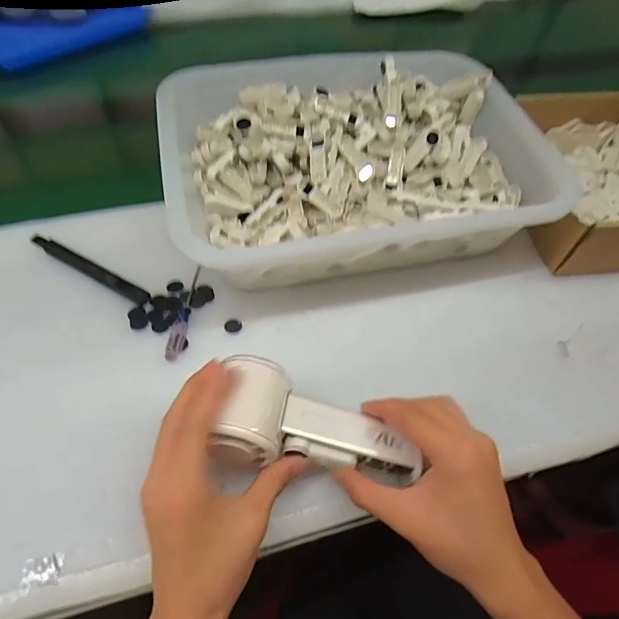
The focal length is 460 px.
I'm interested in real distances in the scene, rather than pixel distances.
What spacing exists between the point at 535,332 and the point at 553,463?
117 millimetres

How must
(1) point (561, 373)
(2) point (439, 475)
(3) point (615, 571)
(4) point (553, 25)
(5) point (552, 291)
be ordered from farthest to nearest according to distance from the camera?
(4) point (553, 25) → (3) point (615, 571) → (5) point (552, 291) → (1) point (561, 373) → (2) point (439, 475)

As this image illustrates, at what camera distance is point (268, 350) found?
391mm

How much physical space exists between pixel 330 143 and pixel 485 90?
180 millimetres

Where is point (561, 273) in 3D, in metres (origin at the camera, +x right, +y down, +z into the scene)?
(0.245, -0.035, 0.447)

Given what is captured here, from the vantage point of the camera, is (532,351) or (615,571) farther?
(615,571)

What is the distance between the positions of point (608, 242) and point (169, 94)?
1.410 ft

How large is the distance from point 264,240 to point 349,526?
23.3 cm

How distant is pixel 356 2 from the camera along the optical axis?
2.449 ft

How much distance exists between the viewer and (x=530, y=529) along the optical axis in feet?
2.73

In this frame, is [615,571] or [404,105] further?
[615,571]

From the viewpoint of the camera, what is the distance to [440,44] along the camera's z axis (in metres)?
0.85

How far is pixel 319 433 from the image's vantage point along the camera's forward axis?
31.0 cm

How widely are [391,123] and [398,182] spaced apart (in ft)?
0.23

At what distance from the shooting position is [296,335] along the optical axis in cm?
40.7

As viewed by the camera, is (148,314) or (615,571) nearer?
(148,314)

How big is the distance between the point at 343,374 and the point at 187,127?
0.978ft

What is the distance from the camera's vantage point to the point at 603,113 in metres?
0.53

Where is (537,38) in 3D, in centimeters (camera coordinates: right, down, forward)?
(45.2, -53.5, 90.7)

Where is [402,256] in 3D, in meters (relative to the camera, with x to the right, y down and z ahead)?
(0.084, -0.048, 0.415)

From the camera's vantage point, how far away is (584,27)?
88.2 centimetres

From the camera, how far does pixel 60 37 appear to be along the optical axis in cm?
65.3

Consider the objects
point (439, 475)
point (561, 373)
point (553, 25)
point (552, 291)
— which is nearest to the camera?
point (439, 475)
